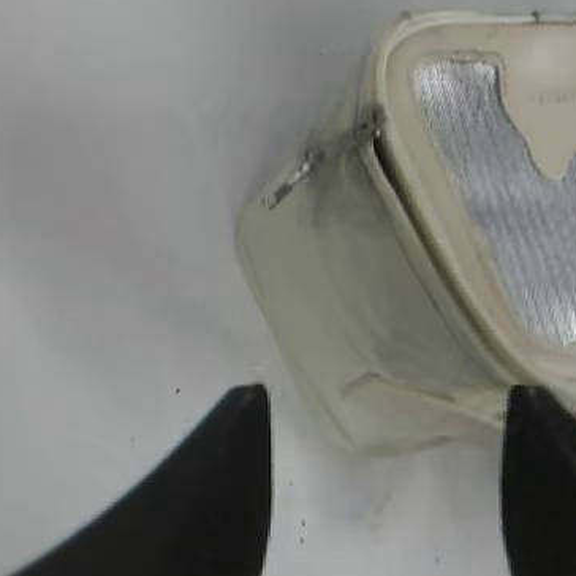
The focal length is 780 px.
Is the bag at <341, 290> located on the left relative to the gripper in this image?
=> yep
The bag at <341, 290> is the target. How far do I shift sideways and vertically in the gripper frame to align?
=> It's 15 millimetres to the left and 53 millimetres down in the gripper's frame.
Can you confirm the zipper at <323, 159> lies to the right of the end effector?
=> nope
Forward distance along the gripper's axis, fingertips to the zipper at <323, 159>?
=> Roughly 166 millimetres.
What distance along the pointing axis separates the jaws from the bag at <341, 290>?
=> Something like 164 millimetres.
